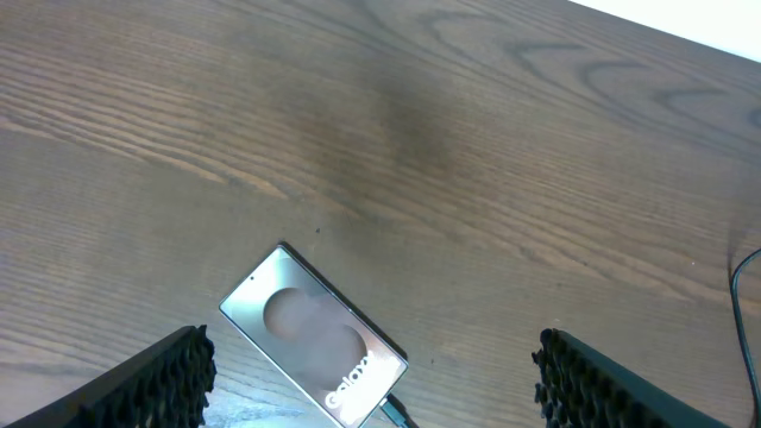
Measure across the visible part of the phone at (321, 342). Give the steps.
Real span ≈ 16.1 cm
Opposite edges: (250, 274), (382, 400)
Span in pixels = √((382 - 250)² + (400 - 274)²) = 182 px
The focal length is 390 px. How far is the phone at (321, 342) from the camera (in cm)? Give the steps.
Distance from the camera = focal length × real span / span in pixels = 390 × 16.1 / 182 = 34.5 cm
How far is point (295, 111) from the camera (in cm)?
39.9
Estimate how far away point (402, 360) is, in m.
0.347
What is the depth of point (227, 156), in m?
0.377
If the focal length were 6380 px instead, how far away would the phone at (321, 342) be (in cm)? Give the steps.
Distance from the camera = focal length × real span / span in pixels = 6380 × 16.1 / 182 = 564.4 cm
